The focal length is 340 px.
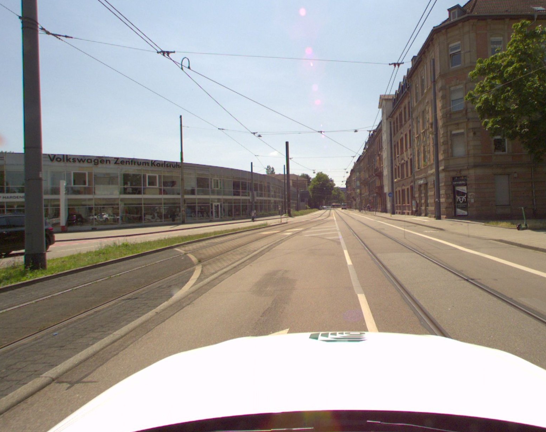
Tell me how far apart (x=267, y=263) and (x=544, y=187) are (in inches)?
975

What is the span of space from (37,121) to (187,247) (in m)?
6.74

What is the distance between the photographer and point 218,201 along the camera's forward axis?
49.5 m

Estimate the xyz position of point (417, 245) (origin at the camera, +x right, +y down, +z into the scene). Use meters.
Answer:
(5.38, 1.08, 12.01)

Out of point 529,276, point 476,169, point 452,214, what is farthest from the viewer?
point 452,214

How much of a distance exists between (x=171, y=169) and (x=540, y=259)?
39326 millimetres

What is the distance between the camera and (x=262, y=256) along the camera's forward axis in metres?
11.0

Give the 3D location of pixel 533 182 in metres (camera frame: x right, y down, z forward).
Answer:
(19.81, -2.45, 23.02)

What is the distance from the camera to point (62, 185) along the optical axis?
34.6 meters

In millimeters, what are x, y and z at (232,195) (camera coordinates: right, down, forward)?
(-5207, -2859, 49991)

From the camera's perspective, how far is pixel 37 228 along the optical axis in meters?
9.56

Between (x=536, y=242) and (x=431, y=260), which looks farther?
(x=536, y=242)

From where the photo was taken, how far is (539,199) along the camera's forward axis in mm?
22941

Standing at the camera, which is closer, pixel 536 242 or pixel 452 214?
pixel 536 242

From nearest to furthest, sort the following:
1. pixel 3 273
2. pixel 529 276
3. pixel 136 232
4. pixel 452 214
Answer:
pixel 529 276 < pixel 3 273 < pixel 452 214 < pixel 136 232

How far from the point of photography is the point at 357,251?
1114cm

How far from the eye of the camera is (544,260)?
7856mm

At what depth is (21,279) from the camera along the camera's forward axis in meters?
8.43

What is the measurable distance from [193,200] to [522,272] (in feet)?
138

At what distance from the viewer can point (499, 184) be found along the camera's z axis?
23601 millimetres

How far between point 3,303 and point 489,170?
89.1 ft

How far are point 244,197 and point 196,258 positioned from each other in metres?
41.5

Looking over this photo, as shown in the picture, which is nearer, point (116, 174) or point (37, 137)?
point (37, 137)
